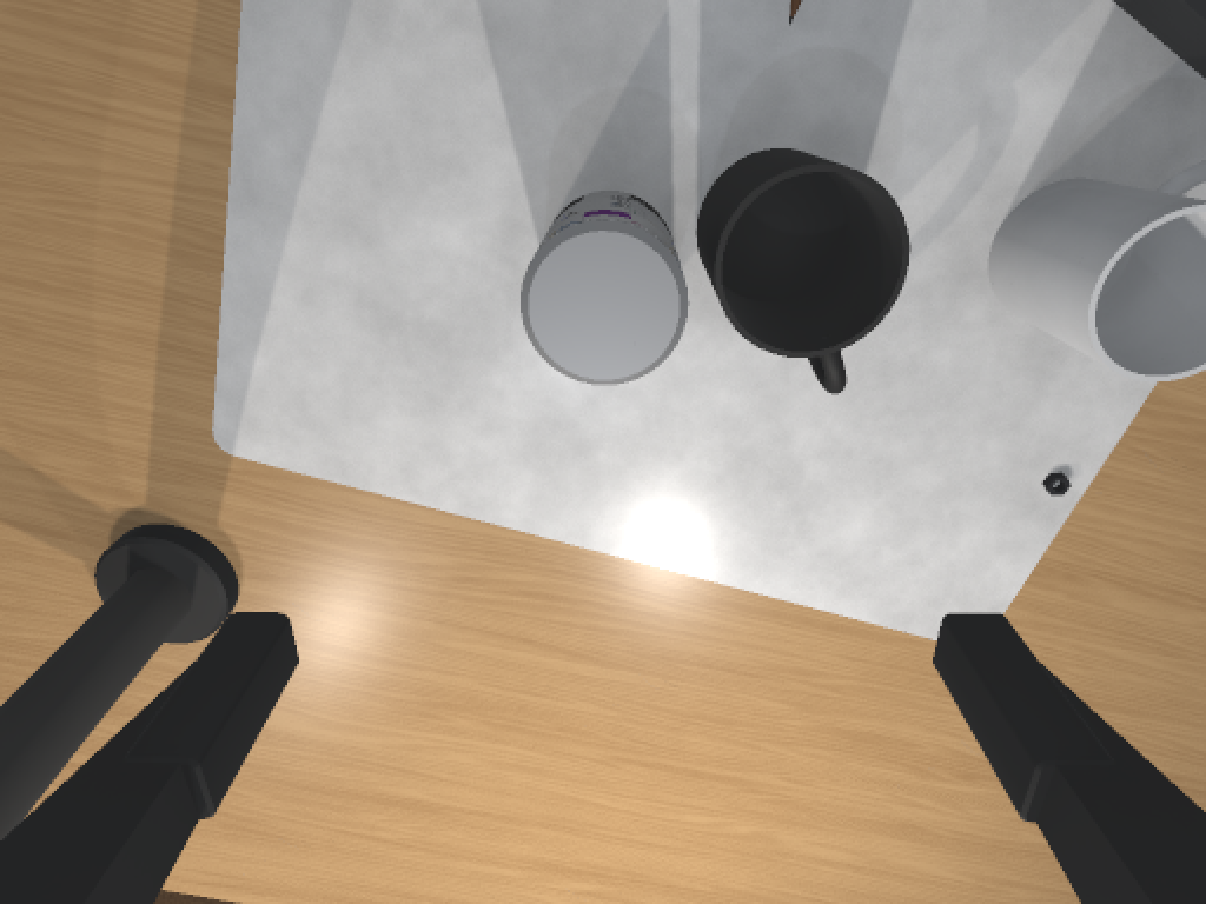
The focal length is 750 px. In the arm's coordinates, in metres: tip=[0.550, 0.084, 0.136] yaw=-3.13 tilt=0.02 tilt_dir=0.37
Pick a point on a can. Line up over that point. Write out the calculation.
Can: pixel (606, 290)
Where the gripper would land: (621, 291)
Offset right in the image ≈ -0.007 m
Offset up in the image ≈ 0.000 m
Image right, in the arm's axes = (cos(yaw), sin(yaw)) = (cos(-3.13), sin(-3.13)) = (-1.000, -0.012)
Image up, in the arm's axes = (-sin(yaw), cos(yaw)) = (0.012, -1.000)
Move = offset right · image right + offset up · image up = -0.007 · (-1.000, -0.012) + 0.000 · (0.012, -1.000) = (0.007, 0.000) m
Goal = tip + move = (0.550, 0.084) + (0.007, 0.000) = (0.557, 0.084) m
Distance to move = √(0.007² + 0.000²) = 0.007 m
Lined up before moving (within 0.02 m)? 0.007 < 0.02, so yes
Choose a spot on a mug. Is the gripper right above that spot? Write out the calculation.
Mug: pixel (802, 255)
Where the gripper would land: (621, 291)
Offset right in the image ≈ 0.100 m
Offset up in the image ≈ -0.006 m, after correcting for the viewing angle (in raw pixels, the point is above the landing spot)
Image right, in the arm's axes = (cos(yaw), sin(yaw)) = (cos(-3.13), sin(-3.13)) = (-1.000, -0.012)
Image up, in the arm's axes = (-sin(yaw), cos(yaw)) = (0.012, -1.000)
Move = offset right · image right + offset up · image up = 0.100 · (-1.000, -0.012) + (-0.006) · (0.012, -1.000) = (-0.100, 0.005) m
Goal = tip + move = (0.550, 0.084) + (-0.100, 0.005) = (0.450, 0.089) m
Distance to move = √((-0.100)² + 0.005²) = 0.100 m
Lined up (within 0.02 m)? 0.100 ≥ 0.02, so no
